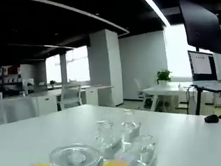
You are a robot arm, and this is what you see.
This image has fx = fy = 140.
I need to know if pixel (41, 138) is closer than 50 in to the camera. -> yes
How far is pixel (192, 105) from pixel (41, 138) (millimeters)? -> 2965 mm
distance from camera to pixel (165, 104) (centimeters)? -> 255.2 cm
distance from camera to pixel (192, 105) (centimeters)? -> 264.9 cm
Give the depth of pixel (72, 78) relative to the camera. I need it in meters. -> 5.924 m
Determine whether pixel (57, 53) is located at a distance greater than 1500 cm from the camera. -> no
